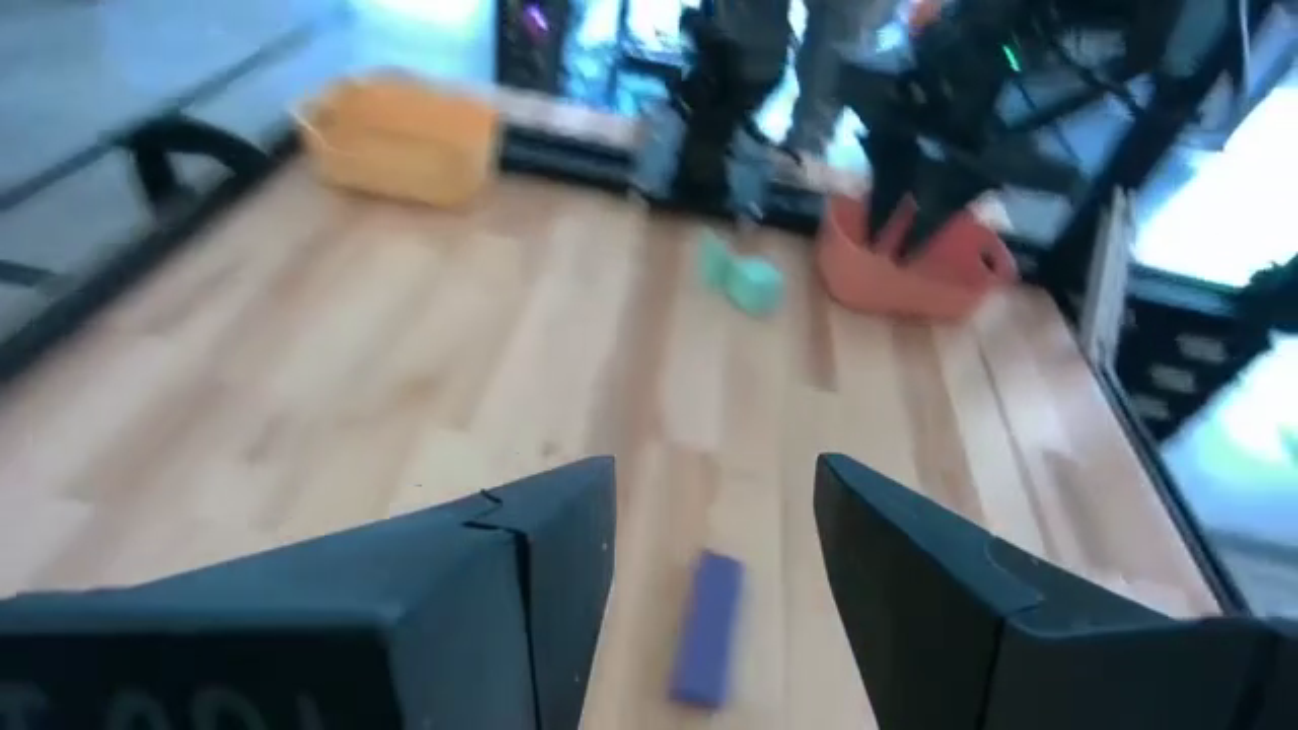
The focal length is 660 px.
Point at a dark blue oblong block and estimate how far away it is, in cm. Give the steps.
Location: (700, 670)
Opposite edges: (684, 624), (733, 634)
Span in pixels = √((733 - 684)² + (634 - 624)²) = 50 px
True span ≈ 2.5 cm
Depth = focal length × true span / span in pixels = 660 × 2.5 / 50 = 33.0 cm
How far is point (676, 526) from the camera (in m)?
0.375
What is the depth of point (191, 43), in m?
2.554
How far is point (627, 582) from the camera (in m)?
0.344
